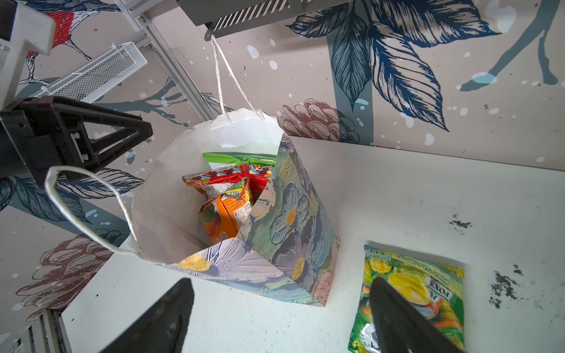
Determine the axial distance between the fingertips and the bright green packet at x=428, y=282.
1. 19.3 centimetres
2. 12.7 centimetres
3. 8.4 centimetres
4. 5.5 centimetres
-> 2.
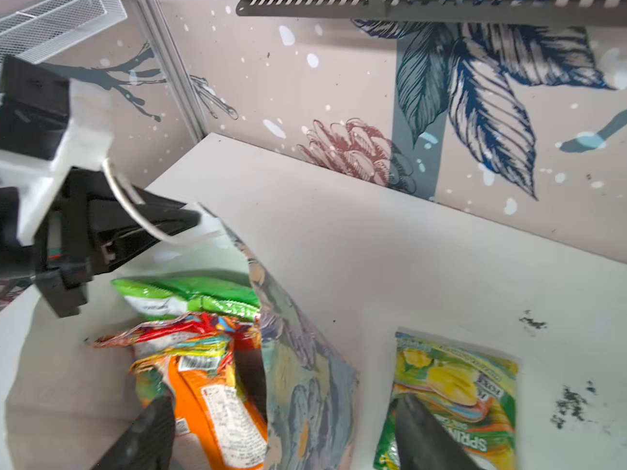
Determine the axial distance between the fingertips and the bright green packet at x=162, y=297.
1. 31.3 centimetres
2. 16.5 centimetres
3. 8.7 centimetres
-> 2.
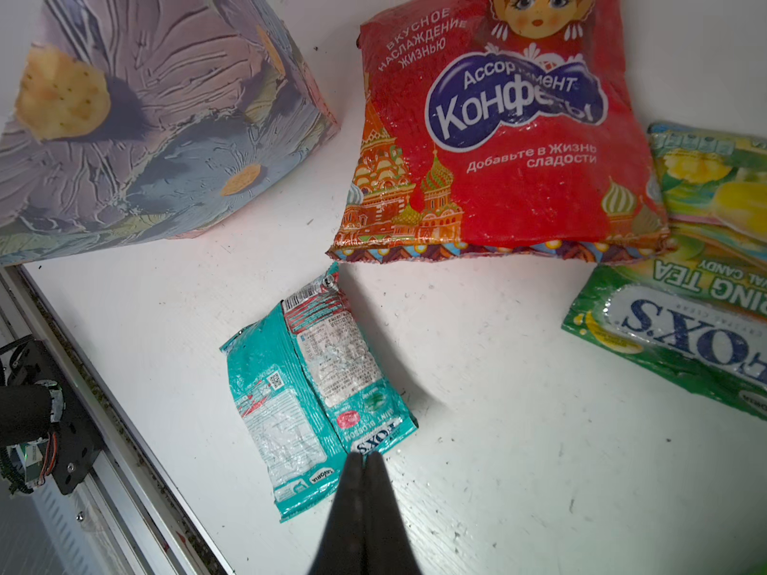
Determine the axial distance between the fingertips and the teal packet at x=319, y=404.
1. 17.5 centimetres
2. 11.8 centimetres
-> 2.
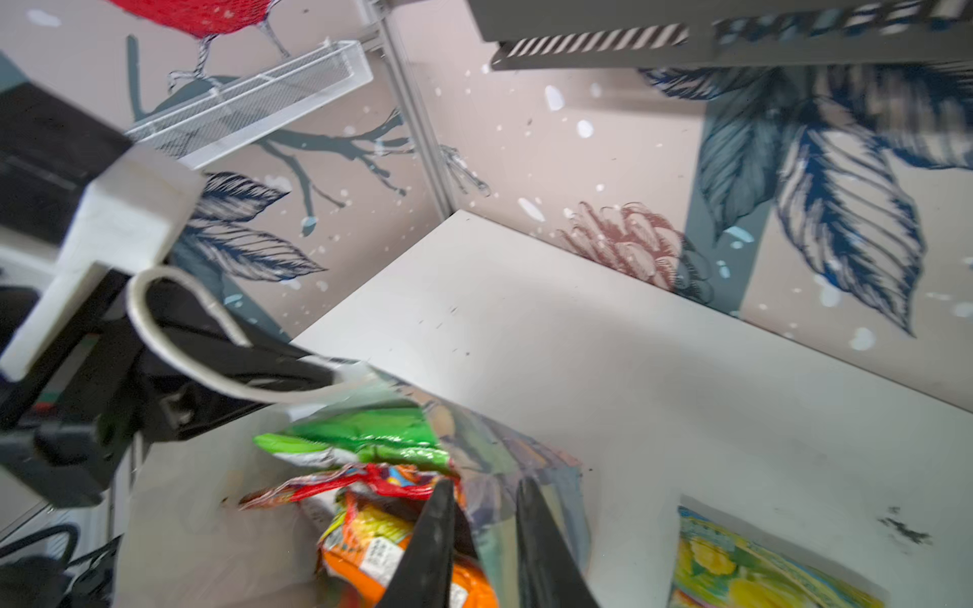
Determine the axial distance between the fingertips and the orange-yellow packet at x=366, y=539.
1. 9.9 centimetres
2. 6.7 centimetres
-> 2.
